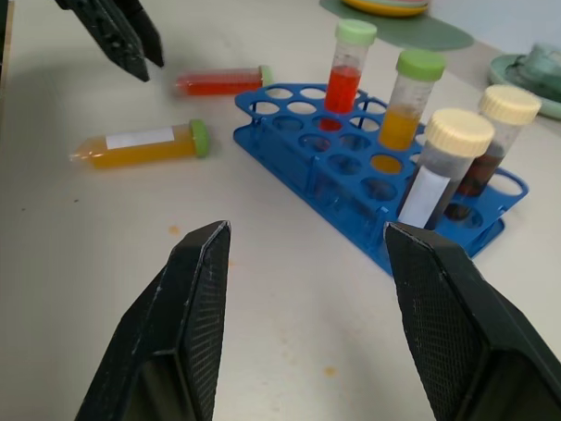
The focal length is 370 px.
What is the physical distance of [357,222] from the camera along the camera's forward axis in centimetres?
28.1

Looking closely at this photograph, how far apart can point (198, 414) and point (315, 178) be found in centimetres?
24.0

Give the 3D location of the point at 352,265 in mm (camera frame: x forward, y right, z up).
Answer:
(270, 53, -40)

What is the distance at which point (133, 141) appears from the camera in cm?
30.7

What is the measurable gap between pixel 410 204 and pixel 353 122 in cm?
14.4

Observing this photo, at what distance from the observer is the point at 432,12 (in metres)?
0.770

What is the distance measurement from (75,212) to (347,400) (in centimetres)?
23.3

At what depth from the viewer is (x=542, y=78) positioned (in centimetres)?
47.1

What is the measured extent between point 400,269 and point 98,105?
1.283 ft

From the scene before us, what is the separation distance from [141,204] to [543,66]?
0.499m

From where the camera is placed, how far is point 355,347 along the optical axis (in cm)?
22.0

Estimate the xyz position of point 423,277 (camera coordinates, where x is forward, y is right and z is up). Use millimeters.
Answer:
(78, 31, -14)

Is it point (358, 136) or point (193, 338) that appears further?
point (358, 136)

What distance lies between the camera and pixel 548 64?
1.458ft

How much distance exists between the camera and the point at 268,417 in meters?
0.187

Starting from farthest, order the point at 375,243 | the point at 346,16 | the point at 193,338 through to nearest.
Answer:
the point at 346,16 > the point at 375,243 > the point at 193,338

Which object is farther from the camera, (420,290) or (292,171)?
(292,171)

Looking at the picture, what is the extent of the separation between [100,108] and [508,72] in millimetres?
563

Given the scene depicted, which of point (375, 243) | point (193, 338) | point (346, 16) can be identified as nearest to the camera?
point (193, 338)

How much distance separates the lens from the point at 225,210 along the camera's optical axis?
0.966 ft

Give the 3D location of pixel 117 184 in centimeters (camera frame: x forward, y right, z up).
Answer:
(30.2, -13.6, 2.2)

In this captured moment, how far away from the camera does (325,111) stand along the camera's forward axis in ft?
1.122

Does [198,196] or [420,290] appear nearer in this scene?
[420,290]
